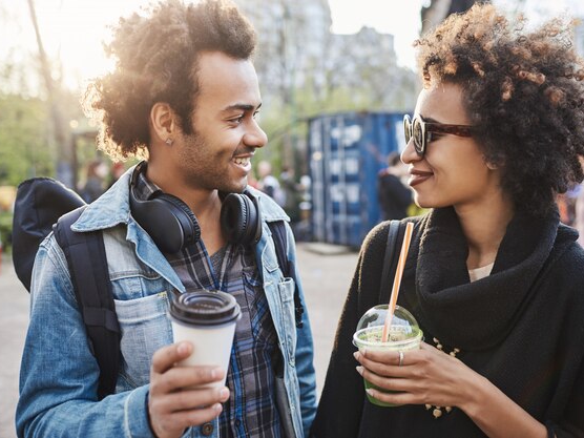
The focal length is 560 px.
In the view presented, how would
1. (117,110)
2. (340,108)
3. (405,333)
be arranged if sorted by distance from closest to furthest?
(405,333)
(117,110)
(340,108)

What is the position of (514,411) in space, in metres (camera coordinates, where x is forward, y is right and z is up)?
(1.63, 0.65, -0.56)

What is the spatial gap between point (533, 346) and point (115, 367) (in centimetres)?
125

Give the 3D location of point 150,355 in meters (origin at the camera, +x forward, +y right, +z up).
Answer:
(1.70, -0.43, -0.41)

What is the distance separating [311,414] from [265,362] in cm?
43

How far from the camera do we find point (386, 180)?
8.30 meters

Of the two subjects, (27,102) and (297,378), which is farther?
(27,102)

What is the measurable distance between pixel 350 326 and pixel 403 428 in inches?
15.2

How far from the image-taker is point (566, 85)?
1.83 m

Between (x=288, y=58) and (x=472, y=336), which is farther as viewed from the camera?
(x=288, y=58)

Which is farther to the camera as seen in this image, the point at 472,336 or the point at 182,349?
the point at 472,336

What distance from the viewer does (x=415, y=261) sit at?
1953 millimetres

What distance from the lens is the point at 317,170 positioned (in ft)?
45.4

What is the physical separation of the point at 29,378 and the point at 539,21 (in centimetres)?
199

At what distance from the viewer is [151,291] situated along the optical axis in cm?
177

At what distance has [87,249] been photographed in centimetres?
169

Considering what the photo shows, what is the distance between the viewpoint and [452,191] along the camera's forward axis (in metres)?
1.87

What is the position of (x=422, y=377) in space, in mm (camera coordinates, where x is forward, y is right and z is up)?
(1566, 365, -442)

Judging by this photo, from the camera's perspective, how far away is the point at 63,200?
2.10 meters

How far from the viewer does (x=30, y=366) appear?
5.20 ft

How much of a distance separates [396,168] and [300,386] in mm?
6867

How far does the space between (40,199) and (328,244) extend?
11884mm

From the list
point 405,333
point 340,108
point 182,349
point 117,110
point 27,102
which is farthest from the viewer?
point 340,108
